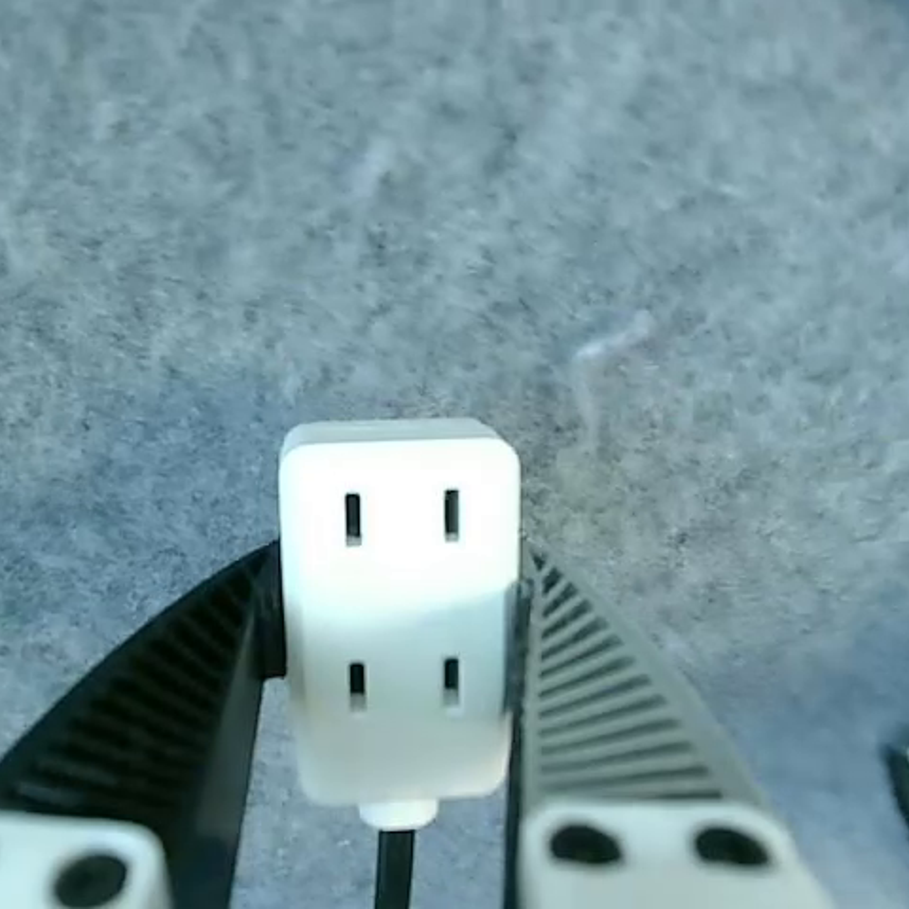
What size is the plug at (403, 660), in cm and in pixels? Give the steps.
Actual size ≈ 6.0 cm
Endpoints: (398, 420), (407, 827)
Apparent size = √((407 - 398)² + (827 - 420)²) = 407 px
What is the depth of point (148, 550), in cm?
16.3
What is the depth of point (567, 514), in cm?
17.0
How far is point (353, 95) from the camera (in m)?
0.13
